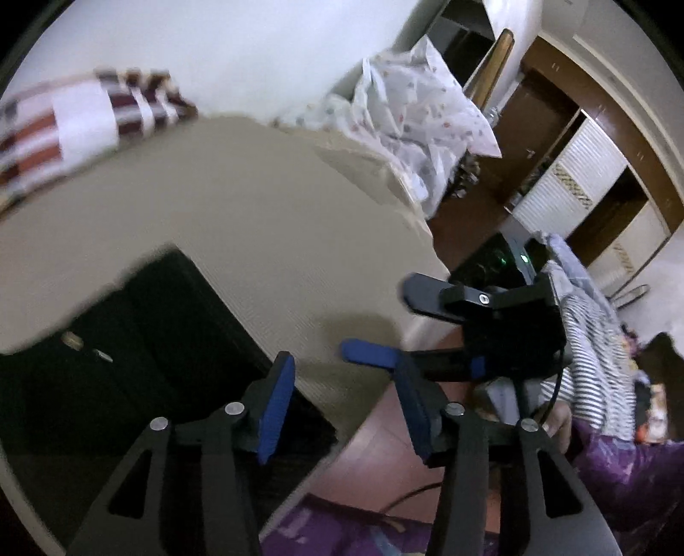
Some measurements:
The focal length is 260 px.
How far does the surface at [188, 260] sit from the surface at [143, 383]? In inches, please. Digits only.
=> 4.7
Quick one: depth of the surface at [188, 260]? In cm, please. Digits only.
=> 21.2
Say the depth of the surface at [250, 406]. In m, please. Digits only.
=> 0.079
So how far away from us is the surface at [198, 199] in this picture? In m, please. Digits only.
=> 0.279
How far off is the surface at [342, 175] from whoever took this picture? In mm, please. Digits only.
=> 497
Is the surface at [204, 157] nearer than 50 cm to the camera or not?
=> Yes.
